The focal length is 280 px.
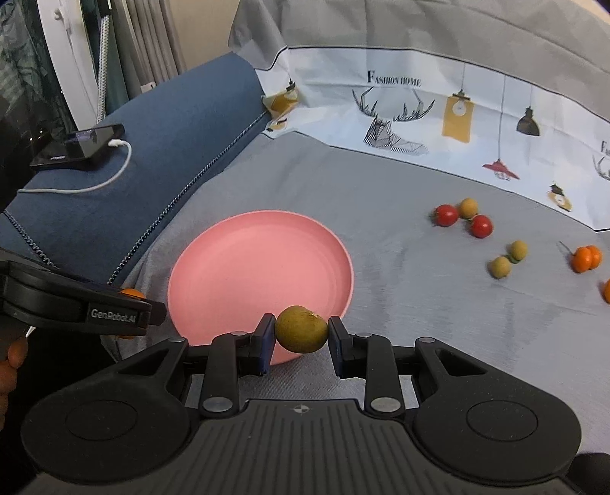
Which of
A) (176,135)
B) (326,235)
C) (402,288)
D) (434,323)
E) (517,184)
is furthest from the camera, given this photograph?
(517,184)

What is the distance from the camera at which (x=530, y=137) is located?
0.422m

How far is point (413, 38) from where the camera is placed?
0.428 meters

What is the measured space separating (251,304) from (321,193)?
20.4cm

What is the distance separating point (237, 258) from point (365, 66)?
49.3cm

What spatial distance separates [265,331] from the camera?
0.115 meters

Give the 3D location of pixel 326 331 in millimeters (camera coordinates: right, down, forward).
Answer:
(11, 36, 131)

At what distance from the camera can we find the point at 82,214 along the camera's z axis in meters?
0.239

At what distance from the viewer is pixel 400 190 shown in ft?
1.342

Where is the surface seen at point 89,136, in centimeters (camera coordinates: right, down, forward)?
(-27.5, -15.3, 26.8)

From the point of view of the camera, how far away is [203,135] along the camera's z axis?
40.2 cm

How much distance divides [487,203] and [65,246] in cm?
56.4

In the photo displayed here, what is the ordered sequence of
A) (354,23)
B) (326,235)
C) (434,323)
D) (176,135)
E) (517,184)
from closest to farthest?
1. (434,323)
2. (326,235)
3. (176,135)
4. (517,184)
5. (354,23)

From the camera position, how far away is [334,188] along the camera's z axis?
41.9 cm

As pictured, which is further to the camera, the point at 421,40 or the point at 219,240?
the point at 421,40

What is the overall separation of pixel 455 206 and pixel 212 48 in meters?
0.923

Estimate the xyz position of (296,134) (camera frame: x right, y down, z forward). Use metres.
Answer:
(-0.014, -0.231, 0.512)

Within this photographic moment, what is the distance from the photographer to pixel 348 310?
0.942ft

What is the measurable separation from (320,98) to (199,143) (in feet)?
1.080

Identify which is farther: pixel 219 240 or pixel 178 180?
pixel 178 180

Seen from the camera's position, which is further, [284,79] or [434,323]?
[284,79]

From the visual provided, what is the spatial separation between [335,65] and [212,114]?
0.305 metres

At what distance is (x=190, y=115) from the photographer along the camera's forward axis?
0.374 m
